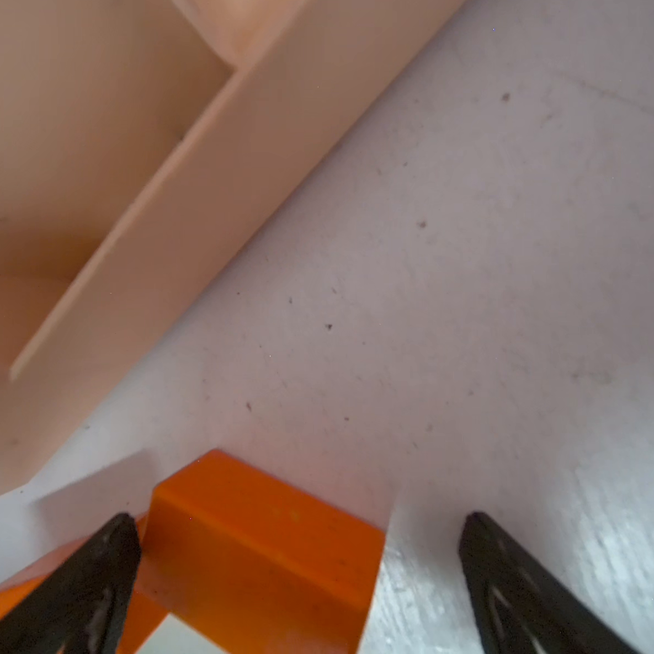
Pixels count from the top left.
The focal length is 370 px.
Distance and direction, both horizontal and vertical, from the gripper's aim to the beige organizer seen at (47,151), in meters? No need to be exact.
left: 0.06, up: 0.08
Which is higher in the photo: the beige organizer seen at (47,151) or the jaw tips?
the beige organizer seen at (47,151)
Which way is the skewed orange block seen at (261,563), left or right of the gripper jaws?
left
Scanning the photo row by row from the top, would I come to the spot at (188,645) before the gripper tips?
no
